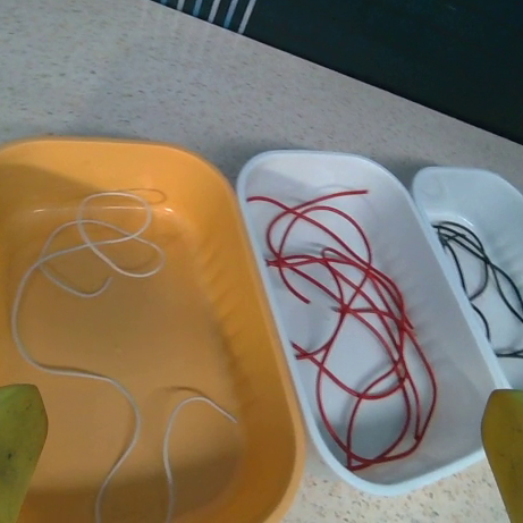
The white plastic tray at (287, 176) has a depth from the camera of 367 mm.
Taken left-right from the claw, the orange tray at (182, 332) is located 56 mm to the left.
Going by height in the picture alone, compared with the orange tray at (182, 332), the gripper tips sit lower.
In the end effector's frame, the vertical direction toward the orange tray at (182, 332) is down.
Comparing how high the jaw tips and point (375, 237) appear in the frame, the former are lower.
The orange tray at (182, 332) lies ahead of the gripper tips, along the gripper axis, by 179 mm.
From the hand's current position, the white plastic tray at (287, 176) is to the right.
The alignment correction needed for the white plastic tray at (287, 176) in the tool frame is 19 mm to the right and 40 mm down.
